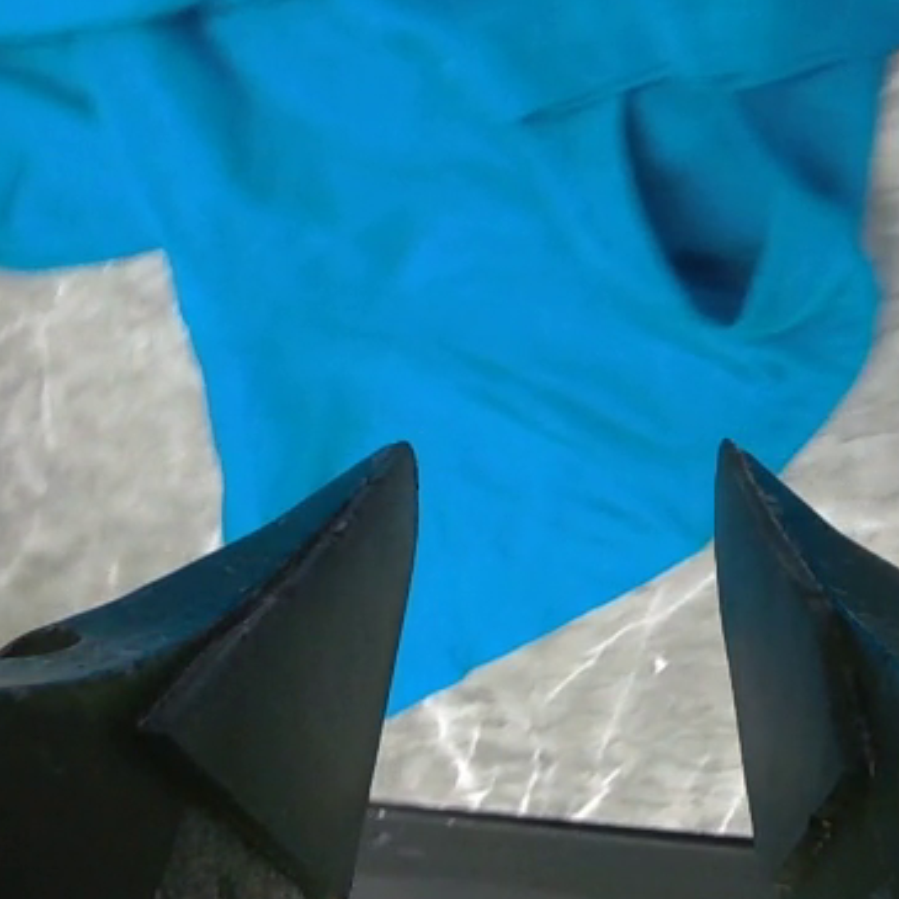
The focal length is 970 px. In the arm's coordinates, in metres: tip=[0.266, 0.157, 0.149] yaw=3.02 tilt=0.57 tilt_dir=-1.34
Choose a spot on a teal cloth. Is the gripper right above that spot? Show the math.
Teal cloth: at (474, 72)
Going straight down, the gripper lands at: (672, 279)
Gap right in the picture ≈ -0.057 m
Gap up in the picture ≈ 0.051 m
Picture right, in the arm's axes = (cos(yaw), sin(yaw)) = (cos(3.02), sin(3.02)) = (-0.993, 0.121)
Picture up, in the arm's axes = (-sin(yaw), cos(yaw)) = (-0.121, -0.993)
Move = gap right * picture right + gap up * picture up = -0.057 * (-0.993, 0.121) + 0.051 * (-0.121, -0.993) = (0.050, -0.058) m
Target = tip + move = (0.266, 0.157) + (0.050, -0.058) = (0.316, 0.099) m
Distance to move = sqrt(0.050^2 + (-0.058)^2) = 0.077 m
Lined up (within 0.02 m)? 0.077 >= 0.02, so no
